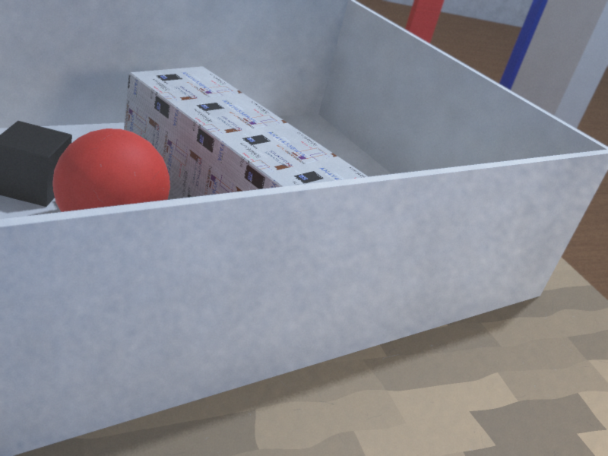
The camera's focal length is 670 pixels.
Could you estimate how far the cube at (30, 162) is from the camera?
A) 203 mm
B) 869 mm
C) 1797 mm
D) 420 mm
D) 420 mm
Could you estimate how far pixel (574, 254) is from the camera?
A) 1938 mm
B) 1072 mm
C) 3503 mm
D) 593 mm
A) 1938 mm
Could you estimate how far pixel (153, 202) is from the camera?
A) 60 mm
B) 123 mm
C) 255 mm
C) 255 mm
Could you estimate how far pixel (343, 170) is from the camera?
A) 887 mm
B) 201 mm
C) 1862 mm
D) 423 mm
D) 423 mm
